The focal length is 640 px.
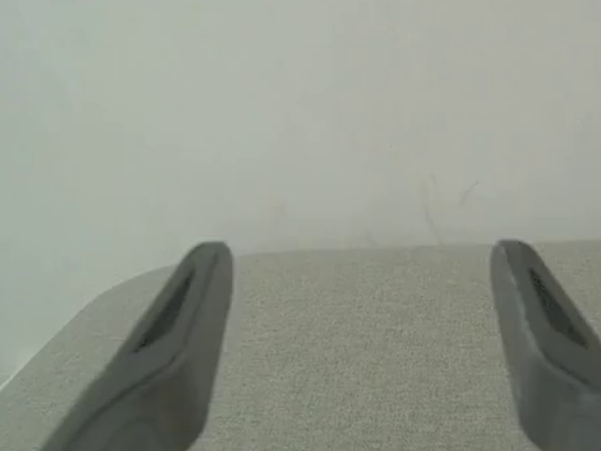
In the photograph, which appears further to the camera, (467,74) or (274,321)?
(467,74)

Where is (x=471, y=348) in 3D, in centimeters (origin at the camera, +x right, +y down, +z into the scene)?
(9.1, 6.6, 34.1)

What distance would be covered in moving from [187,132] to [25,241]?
0.24m

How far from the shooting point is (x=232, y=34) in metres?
0.52

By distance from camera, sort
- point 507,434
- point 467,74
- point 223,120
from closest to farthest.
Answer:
point 507,434 < point 467,74 < point 223,120

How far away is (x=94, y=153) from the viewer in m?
0.61

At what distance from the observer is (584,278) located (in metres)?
0.37

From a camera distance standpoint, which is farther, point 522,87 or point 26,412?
point 522,87

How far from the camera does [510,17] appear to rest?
450 millimetres

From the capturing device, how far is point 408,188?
55.1 cm

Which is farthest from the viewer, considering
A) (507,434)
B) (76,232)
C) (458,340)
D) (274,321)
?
(76,232)

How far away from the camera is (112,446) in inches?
2.89

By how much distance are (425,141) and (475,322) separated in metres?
0.20

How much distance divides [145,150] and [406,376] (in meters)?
0.36

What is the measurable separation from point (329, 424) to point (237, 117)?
31.4cm

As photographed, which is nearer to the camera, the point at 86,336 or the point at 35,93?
the point at 86,336

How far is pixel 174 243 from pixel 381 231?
207mm

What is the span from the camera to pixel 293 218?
0.60m

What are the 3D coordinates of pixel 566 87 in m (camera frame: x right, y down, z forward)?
(0.204, -0.105, 0.467)

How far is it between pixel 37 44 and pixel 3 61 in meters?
0.04

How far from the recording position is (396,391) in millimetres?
322

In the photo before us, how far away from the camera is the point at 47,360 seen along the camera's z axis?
0.45 metres

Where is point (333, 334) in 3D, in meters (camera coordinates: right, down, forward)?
(0.020, 0.063, 0.383)
